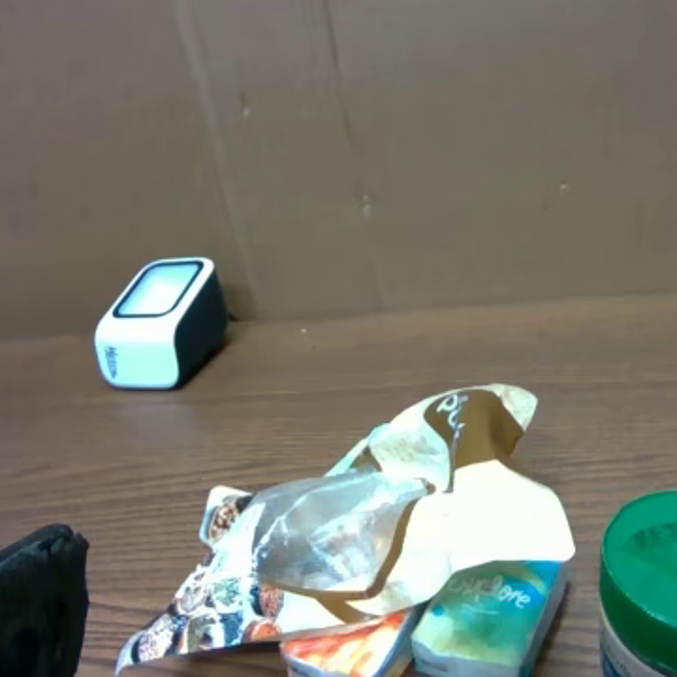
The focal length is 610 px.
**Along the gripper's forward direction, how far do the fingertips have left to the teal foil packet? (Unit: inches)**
Something like 4.6 inches.

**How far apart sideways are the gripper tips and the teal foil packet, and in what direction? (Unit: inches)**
Maybe 1.4 inches to the right.

